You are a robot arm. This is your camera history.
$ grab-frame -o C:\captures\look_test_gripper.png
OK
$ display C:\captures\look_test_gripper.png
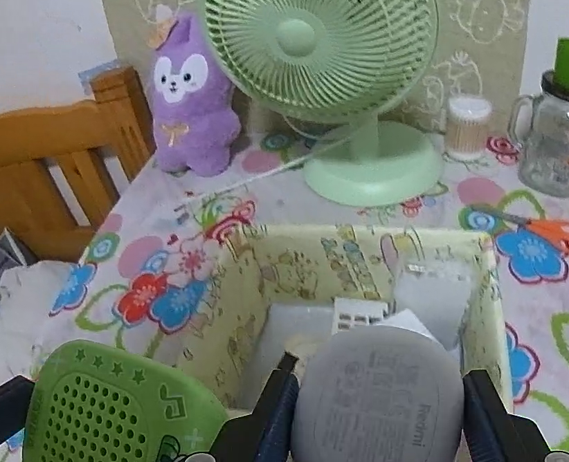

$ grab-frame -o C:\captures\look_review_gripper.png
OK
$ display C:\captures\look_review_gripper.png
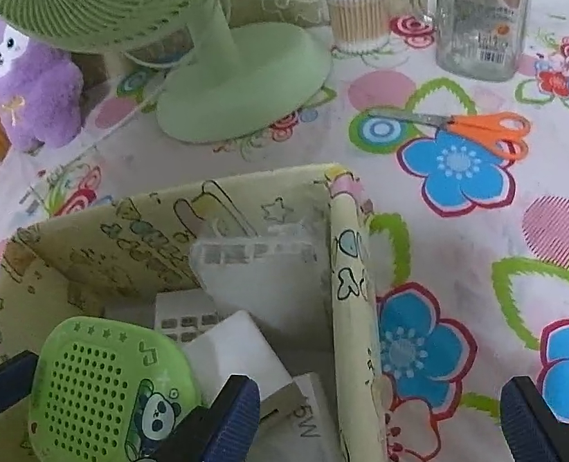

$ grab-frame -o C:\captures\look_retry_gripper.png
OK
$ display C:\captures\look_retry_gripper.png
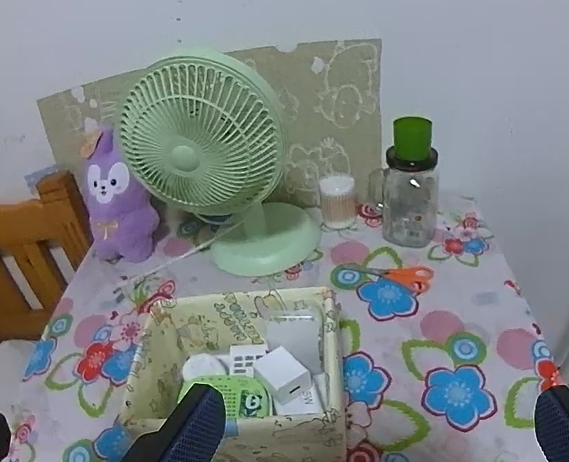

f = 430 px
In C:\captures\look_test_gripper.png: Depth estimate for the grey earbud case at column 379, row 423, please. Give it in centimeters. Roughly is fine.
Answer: ~10 centimeters
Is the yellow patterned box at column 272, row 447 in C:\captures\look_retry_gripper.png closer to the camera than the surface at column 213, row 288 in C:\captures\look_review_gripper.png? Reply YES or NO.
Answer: NO
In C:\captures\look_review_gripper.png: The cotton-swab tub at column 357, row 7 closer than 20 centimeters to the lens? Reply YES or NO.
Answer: NO
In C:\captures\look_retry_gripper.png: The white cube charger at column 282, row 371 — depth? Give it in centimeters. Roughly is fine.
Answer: ~39 centimeters
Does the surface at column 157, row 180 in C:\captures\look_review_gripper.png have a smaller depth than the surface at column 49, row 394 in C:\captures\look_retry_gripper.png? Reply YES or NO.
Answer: YES
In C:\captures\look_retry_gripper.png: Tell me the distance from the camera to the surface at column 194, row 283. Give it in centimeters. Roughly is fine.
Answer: ~63 centimeters
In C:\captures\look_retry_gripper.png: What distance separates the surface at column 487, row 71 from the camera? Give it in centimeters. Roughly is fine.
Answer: ~59 centimeters
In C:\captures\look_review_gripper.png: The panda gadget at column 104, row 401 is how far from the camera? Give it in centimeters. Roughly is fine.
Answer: ~15 centimeters
